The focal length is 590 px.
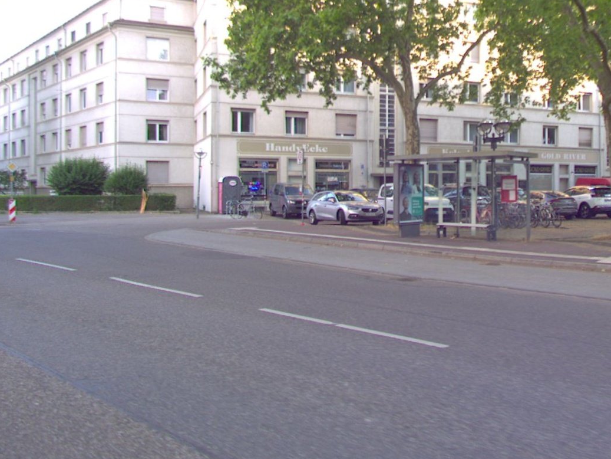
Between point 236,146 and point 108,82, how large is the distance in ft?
46.2

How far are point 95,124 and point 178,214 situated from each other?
15.6m

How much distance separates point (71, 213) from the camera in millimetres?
38890

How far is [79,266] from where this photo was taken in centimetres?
1357

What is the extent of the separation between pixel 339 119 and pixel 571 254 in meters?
28.7

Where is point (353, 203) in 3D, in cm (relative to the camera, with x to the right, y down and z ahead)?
(194, -100, 2357)

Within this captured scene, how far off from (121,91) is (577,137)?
119 feet

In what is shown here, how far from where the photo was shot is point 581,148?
46.6 m

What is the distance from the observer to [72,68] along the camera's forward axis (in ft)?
172

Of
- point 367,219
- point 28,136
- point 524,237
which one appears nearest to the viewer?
point 524,237

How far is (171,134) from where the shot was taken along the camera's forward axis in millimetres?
45979

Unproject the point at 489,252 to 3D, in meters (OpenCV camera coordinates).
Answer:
(4.58, 0.57, 14.19)

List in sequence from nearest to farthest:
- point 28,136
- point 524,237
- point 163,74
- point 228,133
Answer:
point 524,237
point 228,133
point 163,74
point 28,136

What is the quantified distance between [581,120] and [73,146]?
141ft

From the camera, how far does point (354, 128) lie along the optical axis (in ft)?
134

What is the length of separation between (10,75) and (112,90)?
102ft

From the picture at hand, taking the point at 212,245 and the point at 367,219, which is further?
the point at 367,219

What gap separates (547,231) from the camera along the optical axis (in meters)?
20.1

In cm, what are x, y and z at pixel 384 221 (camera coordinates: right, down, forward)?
(303, -30, 2233)

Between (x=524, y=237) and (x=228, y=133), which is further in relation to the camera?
(x=228, y=133)

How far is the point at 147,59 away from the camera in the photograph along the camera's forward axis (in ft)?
149

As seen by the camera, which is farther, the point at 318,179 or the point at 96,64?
the point at 96,64

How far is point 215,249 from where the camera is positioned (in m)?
17.1
